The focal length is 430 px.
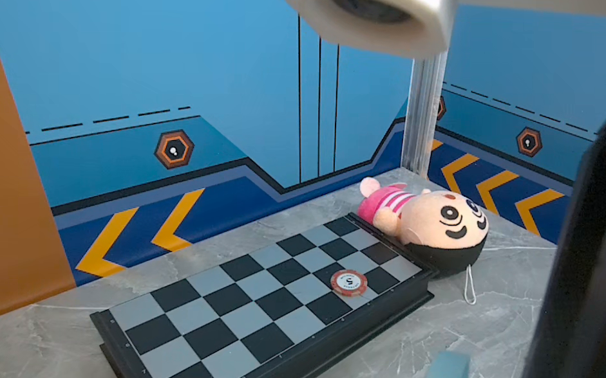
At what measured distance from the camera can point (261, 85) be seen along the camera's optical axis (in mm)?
623

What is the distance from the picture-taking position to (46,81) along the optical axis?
0.482 metres

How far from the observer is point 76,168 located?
0.520 m

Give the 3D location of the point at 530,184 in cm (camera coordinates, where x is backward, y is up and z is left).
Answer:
(-67.9, 1.0, -38.7)

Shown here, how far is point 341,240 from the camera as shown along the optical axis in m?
0.538

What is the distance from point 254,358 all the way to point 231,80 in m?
0.340

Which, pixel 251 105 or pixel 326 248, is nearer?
pixel 326 248

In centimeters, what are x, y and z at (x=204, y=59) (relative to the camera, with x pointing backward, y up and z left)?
(-56.5, 13.8, 10.7)

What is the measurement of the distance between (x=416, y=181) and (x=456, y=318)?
35.7 centimetres

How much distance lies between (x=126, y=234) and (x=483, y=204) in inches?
22.60

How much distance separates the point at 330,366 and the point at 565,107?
0.510m

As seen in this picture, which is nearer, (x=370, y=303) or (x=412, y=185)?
(x=370, y=303)

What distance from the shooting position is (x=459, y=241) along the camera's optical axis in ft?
1.571

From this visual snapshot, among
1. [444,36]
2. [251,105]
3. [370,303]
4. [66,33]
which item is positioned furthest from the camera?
[251,105]

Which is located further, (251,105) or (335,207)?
(335,207)

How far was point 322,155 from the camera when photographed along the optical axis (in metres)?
0.733

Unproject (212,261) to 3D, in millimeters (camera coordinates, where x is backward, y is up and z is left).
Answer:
(-563, -87, 105)

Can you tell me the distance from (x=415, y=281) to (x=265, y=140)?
30.0cm

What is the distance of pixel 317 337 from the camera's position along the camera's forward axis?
40.0 cm

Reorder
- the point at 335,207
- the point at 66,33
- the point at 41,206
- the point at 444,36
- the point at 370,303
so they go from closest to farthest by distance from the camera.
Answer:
the point at 444,36
the point at 370,303
the point at 66,33
the point at 41,206
the point at 335,207

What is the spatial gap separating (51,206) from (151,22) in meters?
0.208

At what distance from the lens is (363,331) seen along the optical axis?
0.433 m

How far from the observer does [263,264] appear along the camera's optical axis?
1.631 ft
